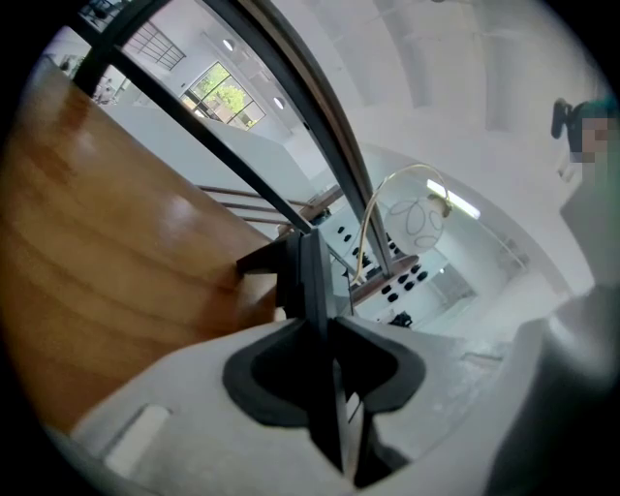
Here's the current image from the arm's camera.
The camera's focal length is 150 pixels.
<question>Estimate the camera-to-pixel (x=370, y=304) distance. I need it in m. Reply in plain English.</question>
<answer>Estimated at 3.06 metres.</answer>
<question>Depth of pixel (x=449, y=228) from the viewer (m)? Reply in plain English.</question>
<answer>It's 2.60 metres away.</answer>
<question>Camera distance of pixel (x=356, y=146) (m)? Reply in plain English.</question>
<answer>Somewhere near 0.31 metres.</answer>
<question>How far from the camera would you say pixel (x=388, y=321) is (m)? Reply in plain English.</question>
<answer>Maybe 4.91 metres.</answer>
